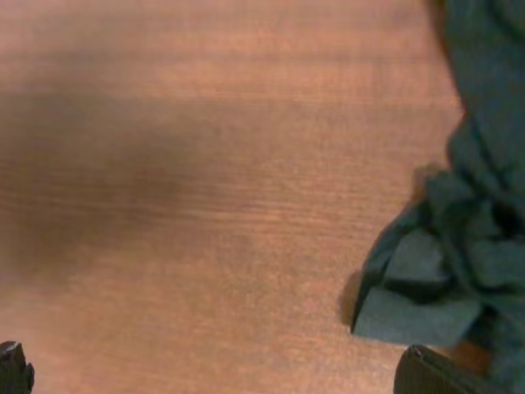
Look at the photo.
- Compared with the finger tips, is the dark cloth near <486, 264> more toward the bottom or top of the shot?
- Top
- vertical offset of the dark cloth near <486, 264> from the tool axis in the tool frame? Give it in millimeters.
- Down: 41 mm
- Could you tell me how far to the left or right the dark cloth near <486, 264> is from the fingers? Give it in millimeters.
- Right: 149 mm
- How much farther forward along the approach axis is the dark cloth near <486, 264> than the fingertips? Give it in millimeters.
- 114 mm
